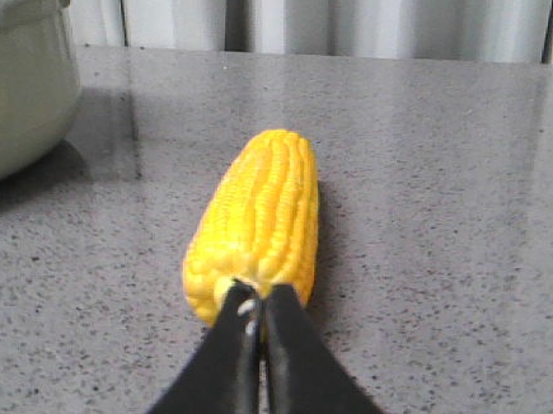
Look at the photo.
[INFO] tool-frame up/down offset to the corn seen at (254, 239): down: 0.039m
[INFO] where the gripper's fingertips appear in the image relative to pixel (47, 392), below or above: above
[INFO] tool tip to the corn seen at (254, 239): 0.114m
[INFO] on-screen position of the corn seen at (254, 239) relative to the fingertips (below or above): above
